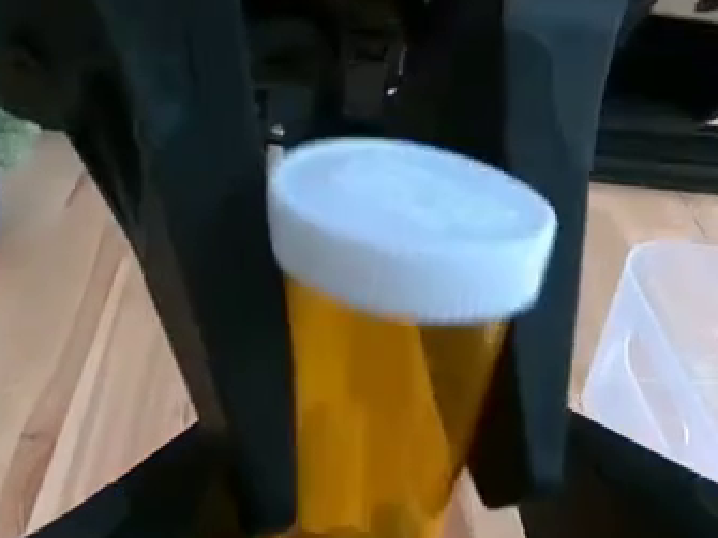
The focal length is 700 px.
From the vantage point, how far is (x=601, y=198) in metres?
0.485

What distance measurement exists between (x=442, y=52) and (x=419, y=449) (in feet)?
0.142

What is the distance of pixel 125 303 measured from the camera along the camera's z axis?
0.346 m

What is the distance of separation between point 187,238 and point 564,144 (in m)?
0.038

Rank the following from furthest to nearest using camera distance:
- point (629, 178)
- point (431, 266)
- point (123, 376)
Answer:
point (629, 178), point (123, 376), point (431, 266)

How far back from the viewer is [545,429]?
7.6 cm

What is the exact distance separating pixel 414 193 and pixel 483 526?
0.246 metres

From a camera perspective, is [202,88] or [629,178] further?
[629,178]

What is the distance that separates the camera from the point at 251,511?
0.076m

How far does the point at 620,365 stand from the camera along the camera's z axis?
35.8 centimetres

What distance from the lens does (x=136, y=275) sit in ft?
1.187

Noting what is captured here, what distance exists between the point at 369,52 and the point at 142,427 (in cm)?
23.7

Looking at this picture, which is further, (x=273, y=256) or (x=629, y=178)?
(x=629, y=178)

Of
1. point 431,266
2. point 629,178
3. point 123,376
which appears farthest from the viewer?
point 629,178

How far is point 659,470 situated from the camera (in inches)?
3.00

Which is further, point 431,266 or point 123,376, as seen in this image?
point 123,376

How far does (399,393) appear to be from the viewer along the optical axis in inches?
2.66

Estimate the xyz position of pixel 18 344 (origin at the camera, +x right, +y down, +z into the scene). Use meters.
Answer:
(-0.159, 0.035, 0.315)

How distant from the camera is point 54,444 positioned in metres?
0.277

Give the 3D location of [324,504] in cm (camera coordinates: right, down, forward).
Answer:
(-0.4, 2.6, 7.6)

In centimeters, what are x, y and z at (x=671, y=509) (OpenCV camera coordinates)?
(3.0, 2.3, 6.7)
